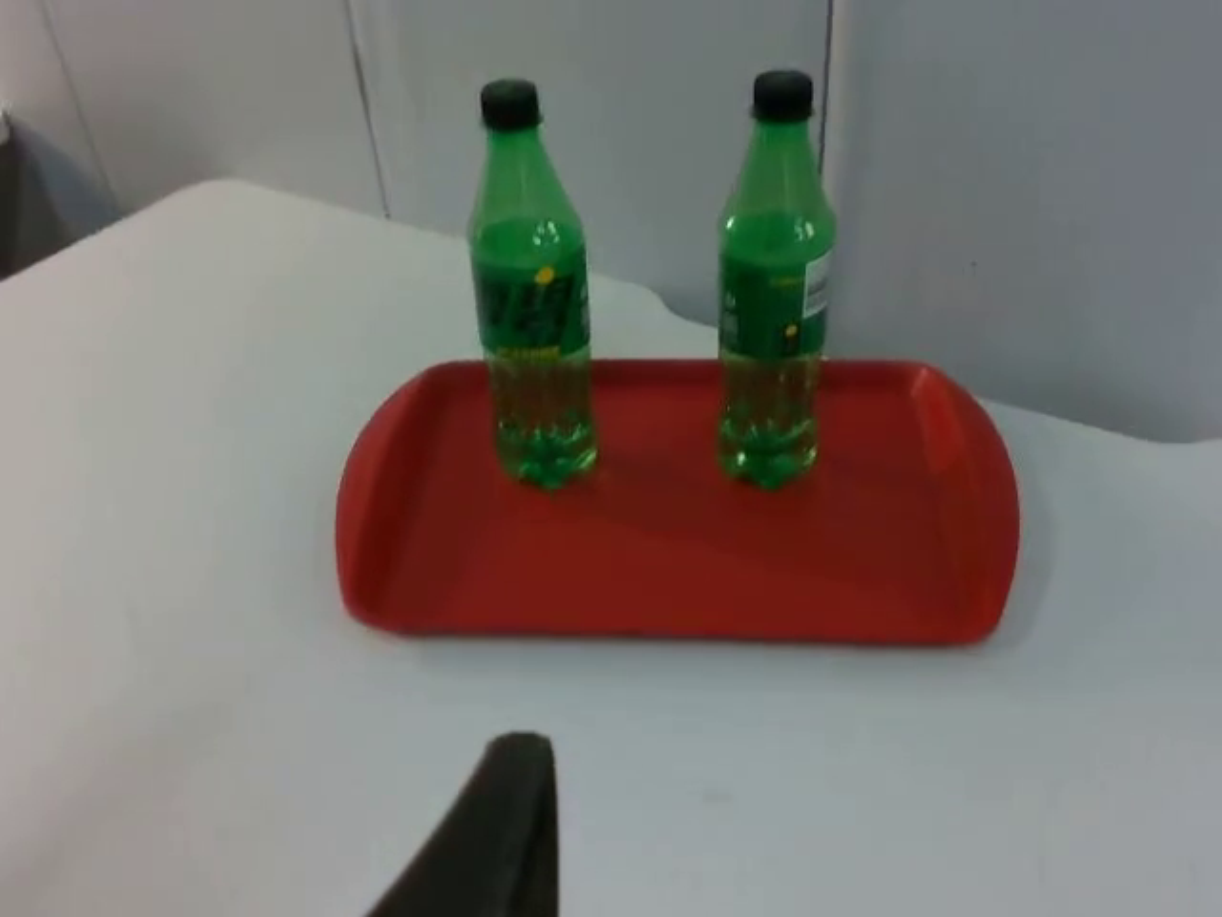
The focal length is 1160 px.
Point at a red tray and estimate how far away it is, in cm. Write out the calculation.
Position in the image: (888, 545)
Edge pixels: (338, 502), (1016, 502)
Span in pixels = 1016 − 338 = 678 px
Physical span ≈ 38.3 cm
Depth = focal length × physical span ÷ span in pixels = 1160 × 38.3 ÷ 678 = 65.5 cm
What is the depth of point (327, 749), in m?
0.570
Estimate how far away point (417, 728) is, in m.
0.576
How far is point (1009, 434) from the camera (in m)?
0.739
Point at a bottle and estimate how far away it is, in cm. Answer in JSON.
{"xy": [778, 224], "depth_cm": 59.6}
